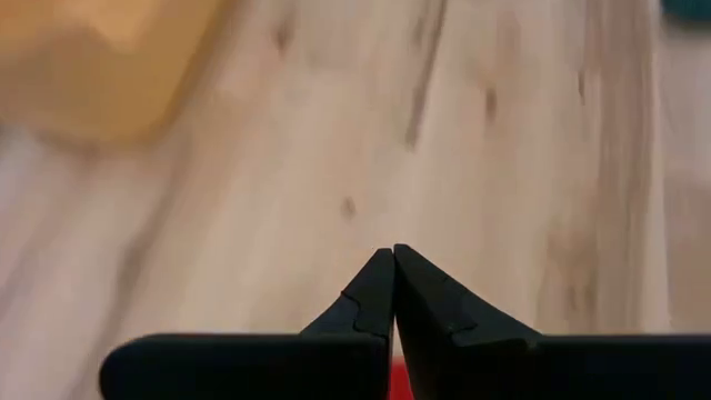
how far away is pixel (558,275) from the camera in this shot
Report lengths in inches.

Its depth is about 9.5 in.

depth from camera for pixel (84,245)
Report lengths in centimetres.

Roughly 26.1 cm from the viewpoint.

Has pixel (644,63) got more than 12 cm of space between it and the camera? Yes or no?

yes

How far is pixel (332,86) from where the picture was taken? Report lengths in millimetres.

Close to 299 mm.

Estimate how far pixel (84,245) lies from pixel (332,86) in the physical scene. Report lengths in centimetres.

About 22.4 cm apart.

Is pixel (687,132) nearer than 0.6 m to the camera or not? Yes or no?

yes

